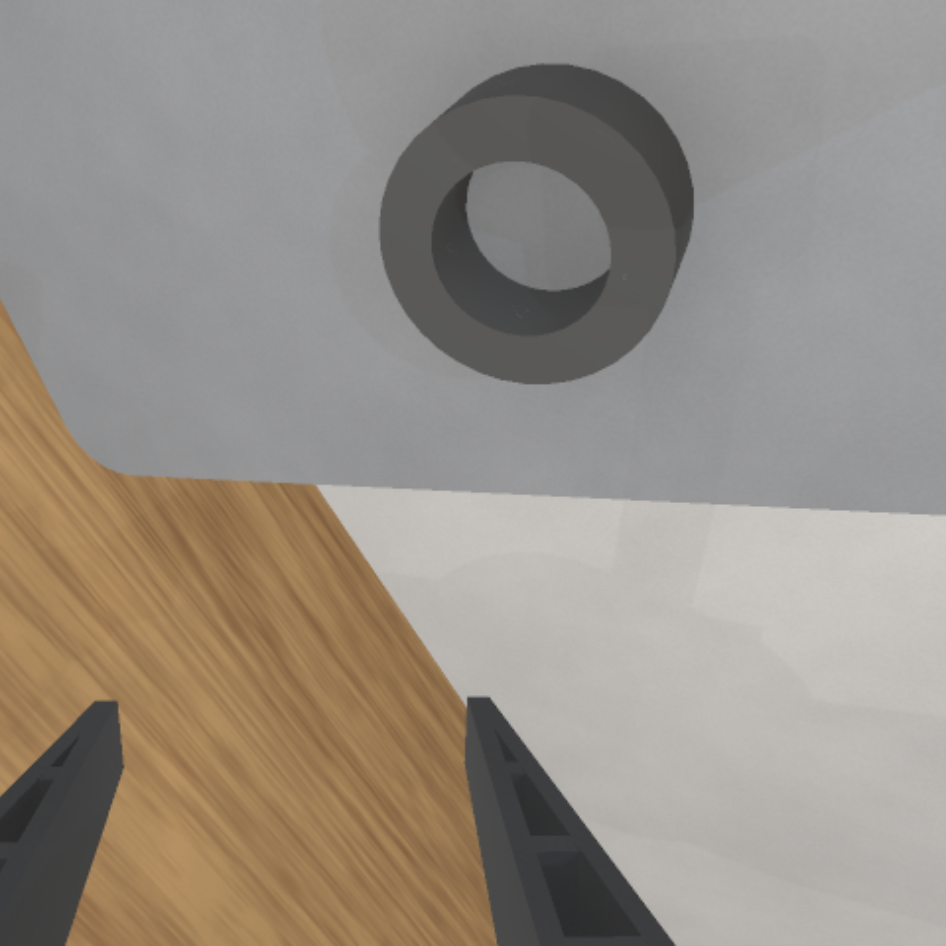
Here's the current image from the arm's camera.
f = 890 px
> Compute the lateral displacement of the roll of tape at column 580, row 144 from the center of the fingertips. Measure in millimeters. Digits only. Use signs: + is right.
+47
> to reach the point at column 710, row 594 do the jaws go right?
yes
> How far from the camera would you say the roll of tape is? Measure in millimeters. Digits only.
139
